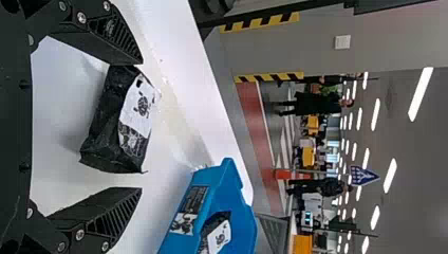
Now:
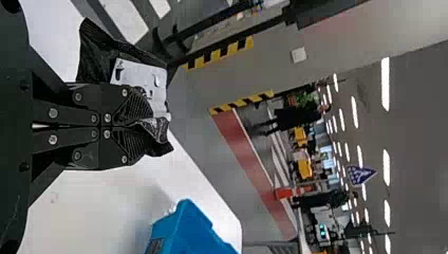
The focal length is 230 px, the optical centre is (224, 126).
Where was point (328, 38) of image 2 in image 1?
[378, 31]
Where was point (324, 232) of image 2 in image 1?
[309, 219]
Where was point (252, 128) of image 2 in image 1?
[269, 105]
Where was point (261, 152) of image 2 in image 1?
[272, 131]
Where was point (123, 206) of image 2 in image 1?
[175, 150]
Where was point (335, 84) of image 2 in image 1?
[364, 81]
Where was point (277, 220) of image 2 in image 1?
[269, 197]
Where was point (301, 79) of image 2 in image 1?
[339, 68]
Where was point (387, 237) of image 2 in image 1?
[367, 238]
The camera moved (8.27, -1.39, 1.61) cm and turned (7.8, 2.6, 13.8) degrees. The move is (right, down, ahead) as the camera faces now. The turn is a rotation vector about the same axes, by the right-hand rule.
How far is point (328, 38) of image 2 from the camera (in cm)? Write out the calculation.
Same point in image 1: (378, 31)
Lens distortion: small
Without the rotation = (378, 31) rotated by (-7.8, -2.6, -13.8) degrees = (335, 38)
Shift in x = 335 - 328 = 7 px, too small to triangulate
Estimated depth ≈ 211.5 cm
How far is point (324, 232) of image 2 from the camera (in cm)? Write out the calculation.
Same point in image 1: (309, 219)
Lens distortion: small
Without the rotation = (309, 219) rotated by (-7.8, -2.6, -13.8) degrees = (326, 232)
Shift in x = 326 - 324 = 2 px, too small to triangulate
Estimated depth ≈ 797.3 cm
